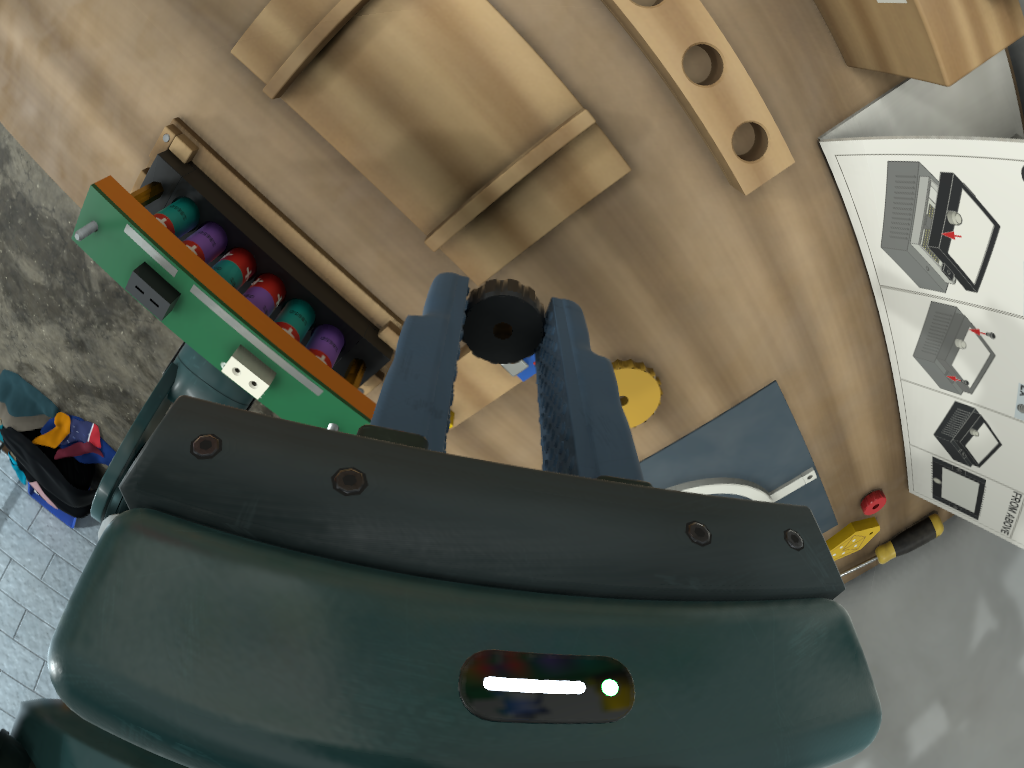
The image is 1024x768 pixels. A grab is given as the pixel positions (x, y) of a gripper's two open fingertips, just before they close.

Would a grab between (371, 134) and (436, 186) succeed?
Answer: No

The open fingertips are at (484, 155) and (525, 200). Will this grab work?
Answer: Yes

